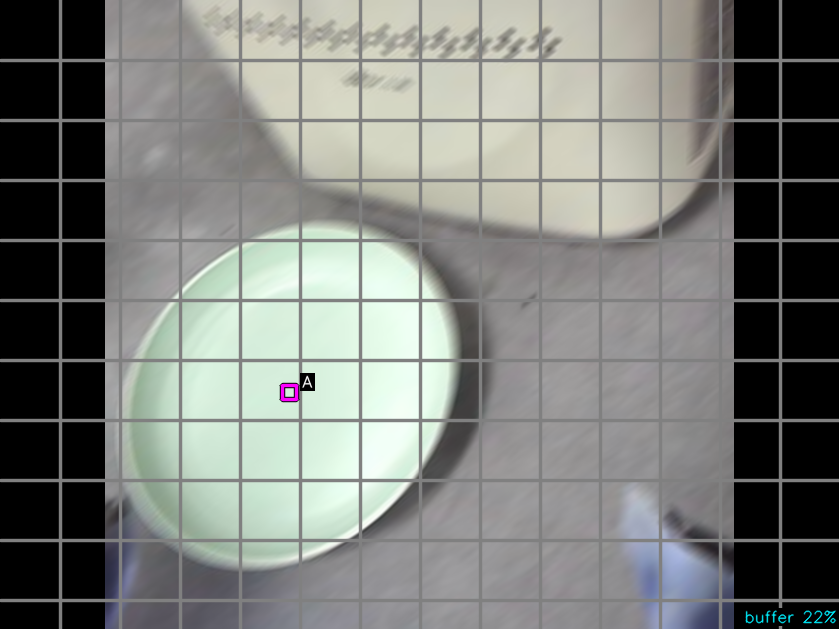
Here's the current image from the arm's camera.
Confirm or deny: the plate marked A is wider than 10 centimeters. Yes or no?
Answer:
yes
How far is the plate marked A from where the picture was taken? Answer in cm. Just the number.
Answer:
41.1
